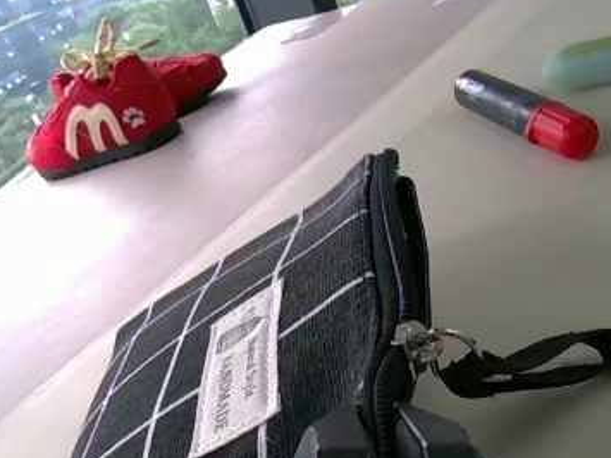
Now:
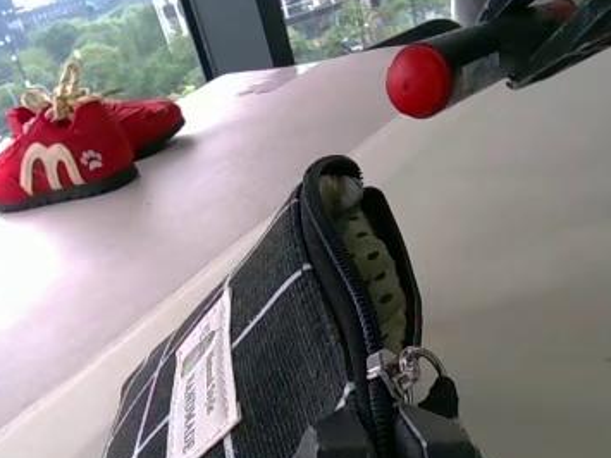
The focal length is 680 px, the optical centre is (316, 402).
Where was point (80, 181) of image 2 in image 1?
[123, 141]
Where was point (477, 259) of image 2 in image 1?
[539, 164]
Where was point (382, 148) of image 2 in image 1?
[432, 73]
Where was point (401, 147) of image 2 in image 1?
[452, 68]
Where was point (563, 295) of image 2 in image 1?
out of view
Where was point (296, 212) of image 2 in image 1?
moved
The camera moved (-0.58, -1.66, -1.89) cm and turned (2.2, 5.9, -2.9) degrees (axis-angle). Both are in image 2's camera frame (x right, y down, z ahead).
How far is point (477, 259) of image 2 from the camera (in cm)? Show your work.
Match in image 1: (539, 164)
Lens distortion: small
With the camera's turn undone = (539, 164) rotated by (-2.2, -5.9, 2.9) degrees = (472, 209)
Parallax in y = 209 - 259 = -50 px
Pixels from centre = 209 - 402 = -193 px
Depth = (focal length · move down - pixels from centre · move ahead) / parallax = (680 · (-1.66) - (-193) · (-1.89)) / (-50) = (-1128.8 - 364.77) / (-50) = -1493.57 / (-50) = 29.9 cm
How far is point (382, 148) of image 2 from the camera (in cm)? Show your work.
Match in image 1: (432, 73)
Lens distortion: too large to triangulate
Estimated depth ≈ 44.9 cm
